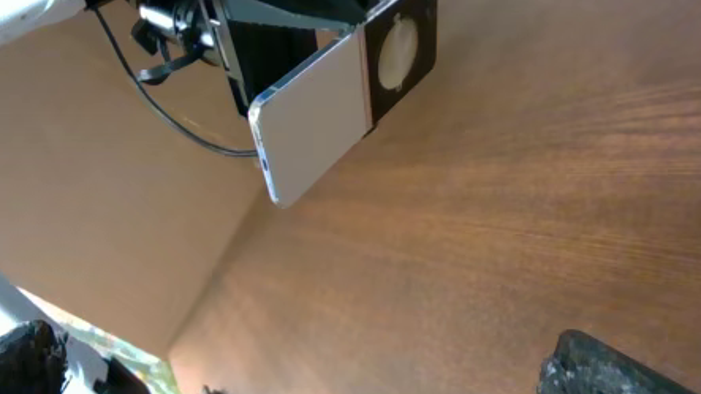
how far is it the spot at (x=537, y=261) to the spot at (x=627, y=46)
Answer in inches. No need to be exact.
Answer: 7 in
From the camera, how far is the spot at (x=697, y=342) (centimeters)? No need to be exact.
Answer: 23 cm
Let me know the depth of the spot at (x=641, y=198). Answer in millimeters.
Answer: 288 mm
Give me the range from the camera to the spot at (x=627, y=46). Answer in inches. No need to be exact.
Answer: 14 in
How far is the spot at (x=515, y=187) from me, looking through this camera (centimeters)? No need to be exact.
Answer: 38 cm
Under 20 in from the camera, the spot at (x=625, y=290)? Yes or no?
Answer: Yes
